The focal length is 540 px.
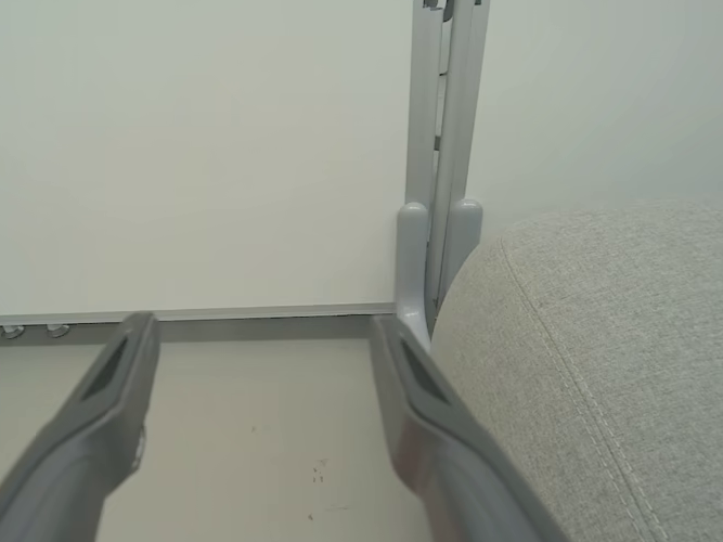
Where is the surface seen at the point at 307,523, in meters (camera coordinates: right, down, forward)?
(-0.060, 0.281, 0.587)

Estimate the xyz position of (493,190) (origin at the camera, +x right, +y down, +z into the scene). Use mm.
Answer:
(164, -103, 740)

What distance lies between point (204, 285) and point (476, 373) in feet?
1.627

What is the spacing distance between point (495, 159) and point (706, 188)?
26.3 cm

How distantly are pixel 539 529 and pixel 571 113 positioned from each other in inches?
27.55

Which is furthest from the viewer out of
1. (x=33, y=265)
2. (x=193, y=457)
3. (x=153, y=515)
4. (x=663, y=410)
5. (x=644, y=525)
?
(x=33, y=265)

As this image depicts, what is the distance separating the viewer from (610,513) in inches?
10.31

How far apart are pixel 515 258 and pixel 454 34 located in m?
0.331

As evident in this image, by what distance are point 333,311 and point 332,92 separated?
322 mm

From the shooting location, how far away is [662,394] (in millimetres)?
292

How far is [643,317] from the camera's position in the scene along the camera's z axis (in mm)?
339

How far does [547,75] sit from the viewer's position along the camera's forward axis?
672 mm

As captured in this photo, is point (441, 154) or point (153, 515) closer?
point (153, 515)

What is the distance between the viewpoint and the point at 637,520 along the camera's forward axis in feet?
0.828

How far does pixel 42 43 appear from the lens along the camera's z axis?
0.582 meters

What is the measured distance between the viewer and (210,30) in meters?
0.603

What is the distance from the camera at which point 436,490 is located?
0.079m

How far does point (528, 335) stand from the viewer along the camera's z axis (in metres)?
0.368

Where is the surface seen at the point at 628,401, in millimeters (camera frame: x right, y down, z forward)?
(130, 66, 296)

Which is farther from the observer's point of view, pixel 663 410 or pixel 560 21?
pixel 560 21

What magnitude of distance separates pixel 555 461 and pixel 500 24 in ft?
1.658

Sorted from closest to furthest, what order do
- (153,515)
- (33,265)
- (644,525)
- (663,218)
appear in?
(644,525) → (663,218) → (153,515) → (33,265)

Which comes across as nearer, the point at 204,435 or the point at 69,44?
the point at 69,44
